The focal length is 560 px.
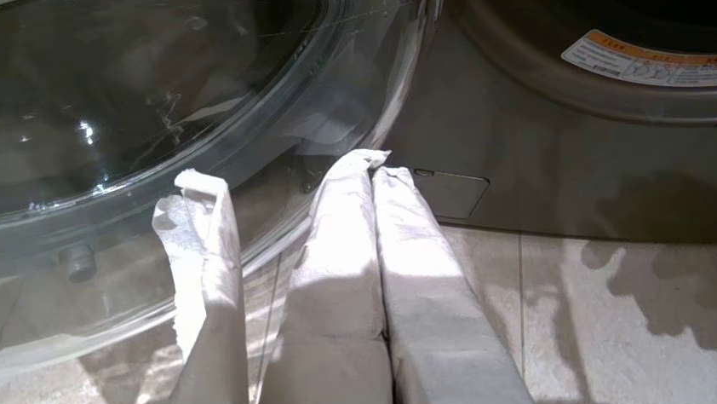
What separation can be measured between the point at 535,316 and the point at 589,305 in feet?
0.271

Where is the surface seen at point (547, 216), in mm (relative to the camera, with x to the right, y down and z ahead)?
(258, 21, 770)

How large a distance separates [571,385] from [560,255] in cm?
18.8

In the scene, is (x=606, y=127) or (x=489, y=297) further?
(x=489, y=297)

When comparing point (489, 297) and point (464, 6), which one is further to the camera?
point (489, 297)

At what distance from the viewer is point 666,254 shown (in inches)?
32.88

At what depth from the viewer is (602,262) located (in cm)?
82.1

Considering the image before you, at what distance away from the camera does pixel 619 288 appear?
0.803 metres

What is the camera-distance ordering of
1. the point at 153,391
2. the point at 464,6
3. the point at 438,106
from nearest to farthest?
1. the point at 464,6
2. the point at 438,106
3. the point at 153,391

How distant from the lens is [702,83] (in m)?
0.559

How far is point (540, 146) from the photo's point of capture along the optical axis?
62.6 cm

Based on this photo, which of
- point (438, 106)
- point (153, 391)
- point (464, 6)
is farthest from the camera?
point (153, 391)

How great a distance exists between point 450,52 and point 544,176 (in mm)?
248

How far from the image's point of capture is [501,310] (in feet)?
2.525

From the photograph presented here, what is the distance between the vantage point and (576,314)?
77.8cm

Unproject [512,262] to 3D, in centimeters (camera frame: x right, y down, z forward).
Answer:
(22.1, 8.8, 80.9)

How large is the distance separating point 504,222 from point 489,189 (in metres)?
0.098

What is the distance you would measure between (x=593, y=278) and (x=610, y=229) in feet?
0.243

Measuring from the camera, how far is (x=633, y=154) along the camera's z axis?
0.633 meters

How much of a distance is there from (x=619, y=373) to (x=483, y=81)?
46.1cm

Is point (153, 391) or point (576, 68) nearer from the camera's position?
point (576, 68)

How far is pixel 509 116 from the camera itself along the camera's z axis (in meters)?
0.580

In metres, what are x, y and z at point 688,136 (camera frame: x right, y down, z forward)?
(0.347, -0.069, 0.599)
